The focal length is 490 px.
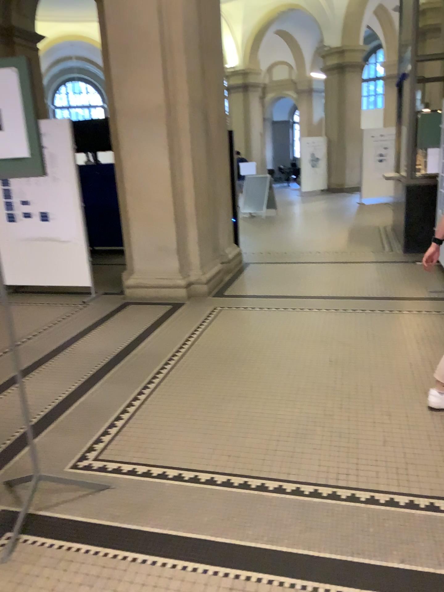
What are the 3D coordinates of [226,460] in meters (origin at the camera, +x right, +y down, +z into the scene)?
(0.03, 0.83, 2.41)

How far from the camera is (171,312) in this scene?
15.5 ft

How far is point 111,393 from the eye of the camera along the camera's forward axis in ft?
10.3

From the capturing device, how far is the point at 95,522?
2.04 metres

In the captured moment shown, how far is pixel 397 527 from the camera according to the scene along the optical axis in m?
1.92

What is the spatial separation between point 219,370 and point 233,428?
2.45ft

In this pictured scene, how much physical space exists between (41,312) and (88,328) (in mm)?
861

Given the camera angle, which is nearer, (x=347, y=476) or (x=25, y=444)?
(x=347, y=476)

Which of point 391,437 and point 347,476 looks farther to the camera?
point 391,437

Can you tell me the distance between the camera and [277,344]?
3803 mm

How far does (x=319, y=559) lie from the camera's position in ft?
5.85

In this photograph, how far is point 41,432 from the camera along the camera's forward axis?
2730 mm

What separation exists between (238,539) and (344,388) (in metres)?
1.40

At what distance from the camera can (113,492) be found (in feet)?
7.28

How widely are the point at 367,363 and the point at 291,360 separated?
0.52 m

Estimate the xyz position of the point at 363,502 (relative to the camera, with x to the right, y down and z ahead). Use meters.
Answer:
(0.59, 0.89, 2.06)

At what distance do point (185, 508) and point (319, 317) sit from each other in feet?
8.54

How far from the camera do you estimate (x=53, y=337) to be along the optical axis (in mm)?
4203

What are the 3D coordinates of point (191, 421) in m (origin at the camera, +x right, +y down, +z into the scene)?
(-0.16, 0.74, 2.78)

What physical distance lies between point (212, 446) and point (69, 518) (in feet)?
2.51
